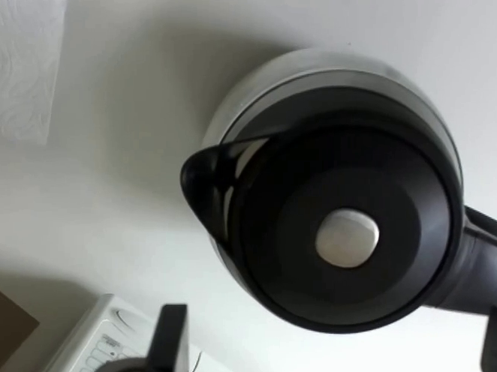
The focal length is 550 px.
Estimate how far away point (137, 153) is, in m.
0.461
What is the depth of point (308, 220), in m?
0.242
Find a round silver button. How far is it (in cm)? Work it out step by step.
Location: (347, 237)
Opposite edges: (319, 229), (375, 247)
Span in pixels = √((375 − 319)² + (247 − 229)²) = 59 px
Actual span ≈ 2.6 cm
Depth = focal length × actual span ÷ span in pixels = 550 × 2.6 ÷ 59 = 24.2 cm
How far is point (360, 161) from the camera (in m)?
0.233
